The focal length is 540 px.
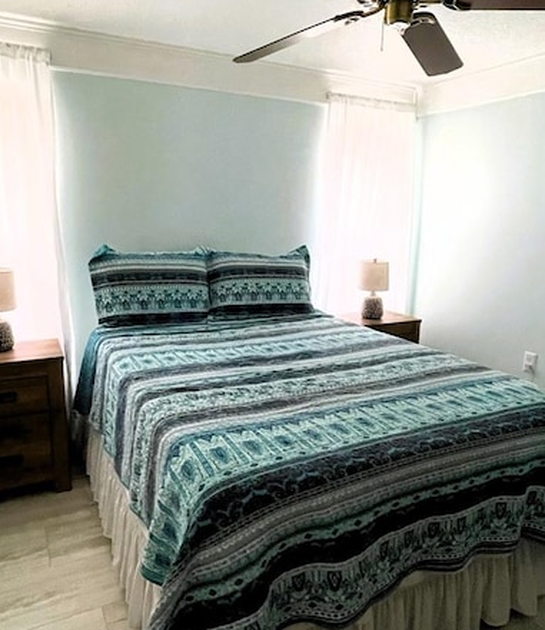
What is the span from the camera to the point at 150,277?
293cm

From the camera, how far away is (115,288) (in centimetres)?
285

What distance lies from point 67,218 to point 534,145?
268 centimetres

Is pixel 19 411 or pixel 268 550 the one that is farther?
pixel 19 411

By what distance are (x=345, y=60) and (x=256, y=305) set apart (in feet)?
5.11

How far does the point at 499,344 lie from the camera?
11.6 feet

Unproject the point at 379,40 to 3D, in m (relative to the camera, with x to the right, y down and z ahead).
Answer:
(0.55, -1.41, 3.09)

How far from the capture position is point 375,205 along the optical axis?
402 cm

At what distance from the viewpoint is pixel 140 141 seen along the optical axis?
320 cm

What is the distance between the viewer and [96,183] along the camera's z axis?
3094 millimetres

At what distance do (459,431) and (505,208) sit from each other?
224 cm

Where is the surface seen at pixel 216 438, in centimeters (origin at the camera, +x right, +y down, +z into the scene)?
(-16, 36, 152)

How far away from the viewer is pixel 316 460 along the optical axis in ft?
4.72

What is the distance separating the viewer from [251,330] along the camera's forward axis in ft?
9.29

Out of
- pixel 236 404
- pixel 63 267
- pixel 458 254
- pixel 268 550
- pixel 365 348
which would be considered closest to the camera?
pixel 268 550

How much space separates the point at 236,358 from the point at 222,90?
1.86 m

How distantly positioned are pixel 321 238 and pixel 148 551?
2.82 meters

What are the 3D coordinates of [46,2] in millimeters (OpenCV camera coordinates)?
(-1000, -1351, 2551)

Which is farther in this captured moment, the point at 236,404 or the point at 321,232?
the point at 321,232

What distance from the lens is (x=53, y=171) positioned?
9.54 feet

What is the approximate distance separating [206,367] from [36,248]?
134 cm

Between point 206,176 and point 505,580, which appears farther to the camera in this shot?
point 206,176

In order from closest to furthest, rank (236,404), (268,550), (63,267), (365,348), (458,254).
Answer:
1. (268,550)
2. (236,404)
3. (365,348)
4. (63,267)
5. (458,254)
